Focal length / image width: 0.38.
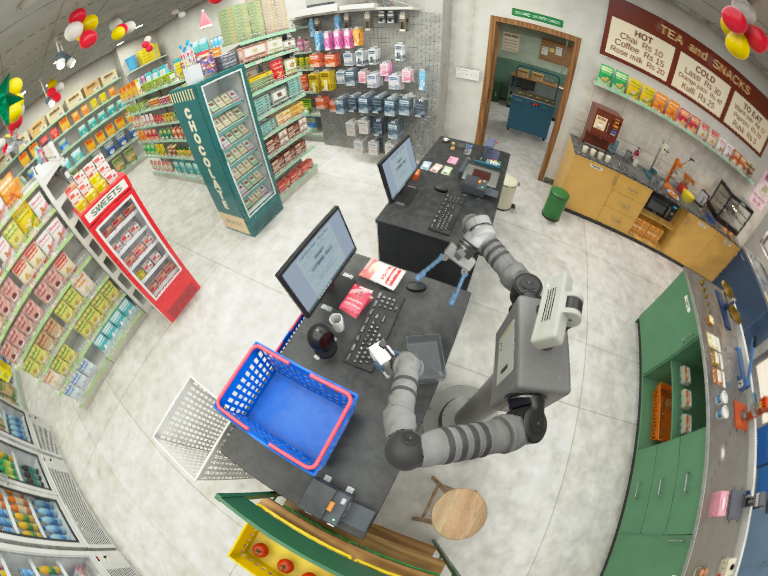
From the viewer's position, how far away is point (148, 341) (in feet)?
7.215

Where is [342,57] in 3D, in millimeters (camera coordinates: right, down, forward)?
(-538, -2989, 2925)

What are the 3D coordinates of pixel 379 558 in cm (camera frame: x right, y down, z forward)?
(-1.7, 100.8, 75.3)

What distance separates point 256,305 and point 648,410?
3.565 meters

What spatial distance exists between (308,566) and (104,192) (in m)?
2.461

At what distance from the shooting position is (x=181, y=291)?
7.488 ft

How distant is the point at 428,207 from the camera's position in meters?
1.904

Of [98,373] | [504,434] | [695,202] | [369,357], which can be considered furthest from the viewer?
[695,202]

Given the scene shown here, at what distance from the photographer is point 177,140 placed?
10.506 feet

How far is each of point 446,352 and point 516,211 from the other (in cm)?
252.9

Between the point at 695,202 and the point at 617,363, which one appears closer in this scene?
the point at 617,363

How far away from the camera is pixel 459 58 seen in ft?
9.010

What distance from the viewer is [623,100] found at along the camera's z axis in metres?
2.093

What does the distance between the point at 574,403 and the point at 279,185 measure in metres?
3.650

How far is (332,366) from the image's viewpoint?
1.265 m

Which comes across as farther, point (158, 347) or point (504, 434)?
point (158, 347)

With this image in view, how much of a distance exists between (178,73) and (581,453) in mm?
5541

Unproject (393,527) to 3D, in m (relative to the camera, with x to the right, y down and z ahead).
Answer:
(0.060, 1.509, 1.401)

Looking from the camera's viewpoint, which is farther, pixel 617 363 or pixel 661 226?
pixel 661 226

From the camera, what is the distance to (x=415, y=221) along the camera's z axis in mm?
1819

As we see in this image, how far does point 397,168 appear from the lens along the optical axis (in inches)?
69.66

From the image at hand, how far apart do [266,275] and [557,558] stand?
339.9 cm

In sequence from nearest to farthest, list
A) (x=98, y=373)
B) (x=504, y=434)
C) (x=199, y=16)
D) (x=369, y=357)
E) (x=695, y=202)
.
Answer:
1. (x=504, y=434)
2. (x=369, y=357)
3. (x=98, y=373)
4. (x=695, y=202)
5. (x=199, y=16)
